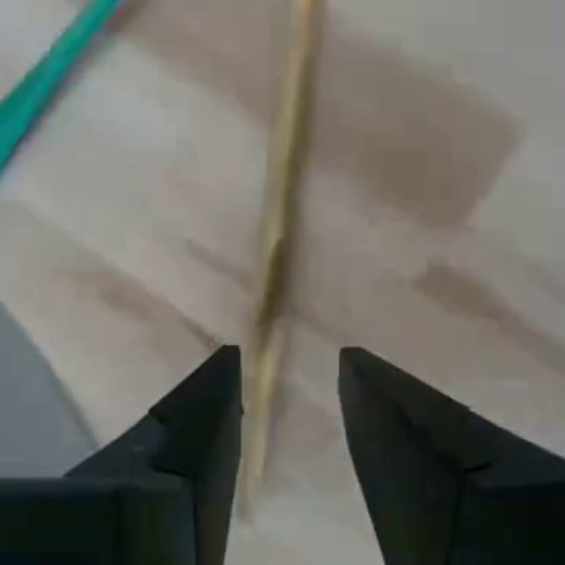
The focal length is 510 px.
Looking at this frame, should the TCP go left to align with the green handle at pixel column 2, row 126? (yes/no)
yes
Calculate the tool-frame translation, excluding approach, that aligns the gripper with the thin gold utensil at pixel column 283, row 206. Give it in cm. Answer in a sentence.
It's 0.1 centimetres left and 2.7 centimetres up.
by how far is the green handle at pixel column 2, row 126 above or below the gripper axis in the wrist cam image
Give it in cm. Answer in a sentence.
Offset is 4.7 centimetres up.
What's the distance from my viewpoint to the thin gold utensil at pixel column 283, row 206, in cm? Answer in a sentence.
I'd say 14.0 centimetres.
